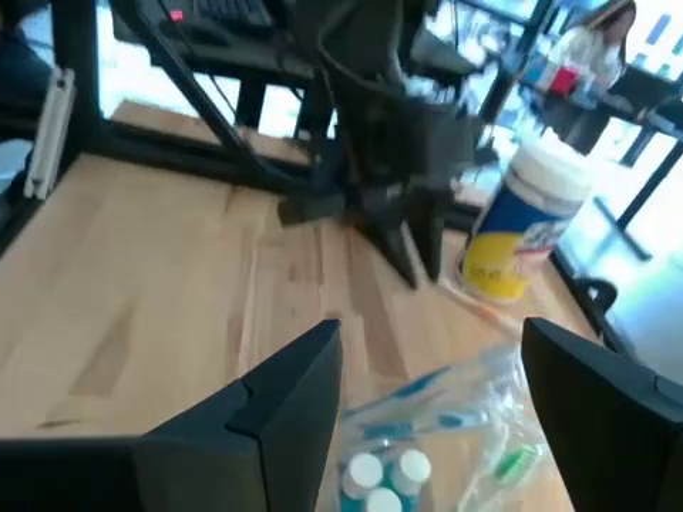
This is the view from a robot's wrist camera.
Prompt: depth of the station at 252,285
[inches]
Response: It's 20.8 inches away.

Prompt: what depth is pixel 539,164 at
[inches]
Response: It's roughly 20.2 inches from the lens.

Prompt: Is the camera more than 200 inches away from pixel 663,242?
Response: No

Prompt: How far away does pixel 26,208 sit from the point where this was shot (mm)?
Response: Roughly 527 millimetres from the viewpoint.

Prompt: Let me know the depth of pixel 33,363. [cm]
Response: The depth is 39.8 centimetres.

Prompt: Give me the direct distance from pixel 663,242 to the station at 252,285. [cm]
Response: Around 354.1 centimetres.

